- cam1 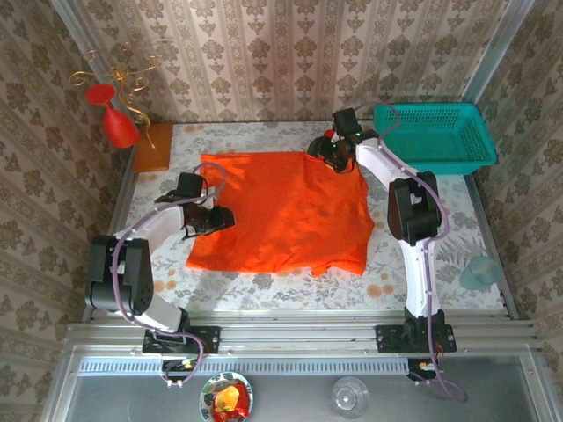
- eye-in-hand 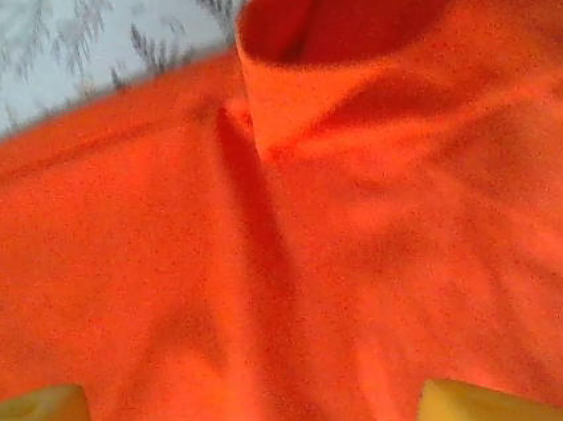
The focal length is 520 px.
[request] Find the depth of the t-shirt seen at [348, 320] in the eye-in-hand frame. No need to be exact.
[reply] 17cm
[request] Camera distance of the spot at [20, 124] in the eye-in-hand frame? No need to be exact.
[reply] 24cm
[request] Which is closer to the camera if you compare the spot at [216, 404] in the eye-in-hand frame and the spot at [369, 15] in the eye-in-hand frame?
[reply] the spot at [369, 15] in the eye-in-hand frame
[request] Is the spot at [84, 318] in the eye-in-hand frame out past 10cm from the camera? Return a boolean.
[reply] true
